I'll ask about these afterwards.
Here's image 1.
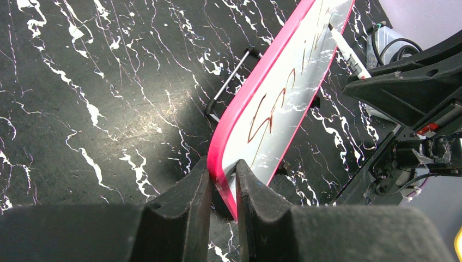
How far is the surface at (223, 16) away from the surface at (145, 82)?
about 185 mm
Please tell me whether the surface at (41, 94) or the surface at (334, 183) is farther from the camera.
the surface at (334, 183)
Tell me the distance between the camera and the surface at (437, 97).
about 217 mm
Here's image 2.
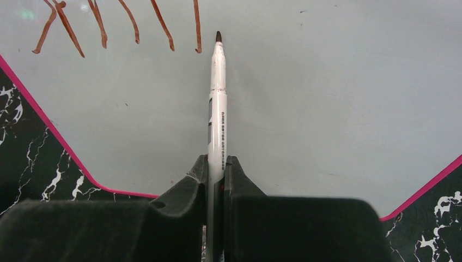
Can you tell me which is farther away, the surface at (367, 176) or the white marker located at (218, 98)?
the surface at (367, 176)
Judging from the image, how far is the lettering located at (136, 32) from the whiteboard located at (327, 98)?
about 126 mm
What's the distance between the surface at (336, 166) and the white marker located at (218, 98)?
about 137 mm
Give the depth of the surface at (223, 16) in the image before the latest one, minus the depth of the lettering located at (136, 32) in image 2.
264 mm
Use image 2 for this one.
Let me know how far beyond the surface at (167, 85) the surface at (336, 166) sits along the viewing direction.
about 44 mm
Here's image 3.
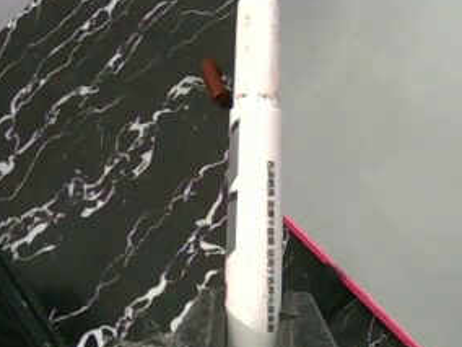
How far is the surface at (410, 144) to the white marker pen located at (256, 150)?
about 248 mm
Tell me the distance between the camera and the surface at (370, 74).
about 376 mm
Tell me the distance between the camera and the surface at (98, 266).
about 559 mm
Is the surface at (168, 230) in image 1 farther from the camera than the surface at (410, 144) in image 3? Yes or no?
no
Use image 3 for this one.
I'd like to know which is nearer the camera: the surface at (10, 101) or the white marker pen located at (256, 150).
the white marker pen located at (256, 150)
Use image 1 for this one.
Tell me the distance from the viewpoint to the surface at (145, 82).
about 332 mm
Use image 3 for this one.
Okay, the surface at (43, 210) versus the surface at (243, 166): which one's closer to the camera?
the surface at (243, 166)
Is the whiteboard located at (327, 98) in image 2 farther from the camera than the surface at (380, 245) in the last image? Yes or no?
no
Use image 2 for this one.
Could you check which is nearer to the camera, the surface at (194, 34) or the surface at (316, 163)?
the surface at (194, 34)
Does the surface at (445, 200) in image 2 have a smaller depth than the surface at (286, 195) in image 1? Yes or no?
yes
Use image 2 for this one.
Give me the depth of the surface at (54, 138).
about 332 mm
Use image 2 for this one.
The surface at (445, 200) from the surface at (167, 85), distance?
about 358 mm
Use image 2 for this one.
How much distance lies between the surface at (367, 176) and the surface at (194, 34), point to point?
about 190 mm
